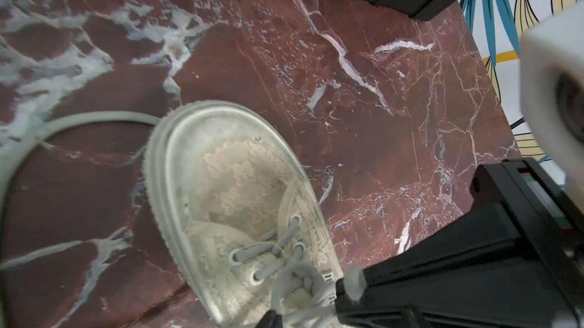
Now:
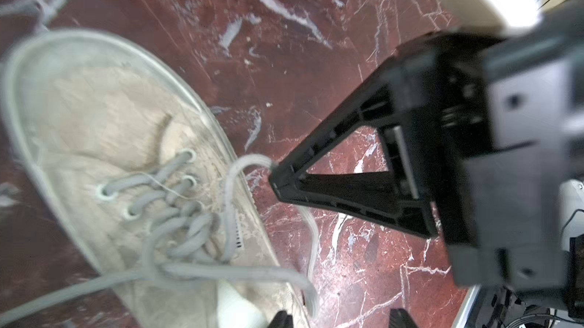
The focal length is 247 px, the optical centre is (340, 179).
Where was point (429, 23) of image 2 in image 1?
[468, 97]
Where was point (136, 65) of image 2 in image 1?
[268, 140]
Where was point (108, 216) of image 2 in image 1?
[238, 281]
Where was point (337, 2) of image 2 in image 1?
[400, 74]
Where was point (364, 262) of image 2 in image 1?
hidden
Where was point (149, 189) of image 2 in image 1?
[273, 257]
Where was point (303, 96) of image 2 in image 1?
[367, 159]
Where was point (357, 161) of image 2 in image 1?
[405, 224]
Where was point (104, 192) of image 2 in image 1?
[235, 258]
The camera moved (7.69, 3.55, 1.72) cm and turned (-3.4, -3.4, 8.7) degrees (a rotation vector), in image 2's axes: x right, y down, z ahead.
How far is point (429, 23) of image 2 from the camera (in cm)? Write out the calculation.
Match in image 1: (468, 97)
Lens distortion: small, but non-square pixels can throw off triangulation
Depth by eye ≈ 36.0 cm
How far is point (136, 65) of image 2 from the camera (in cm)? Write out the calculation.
Match in image 1: (268, 140)
Lens distortion: small, but non-square pixels can throw off triangulation
Depth by eye ≈ 14.1 cm
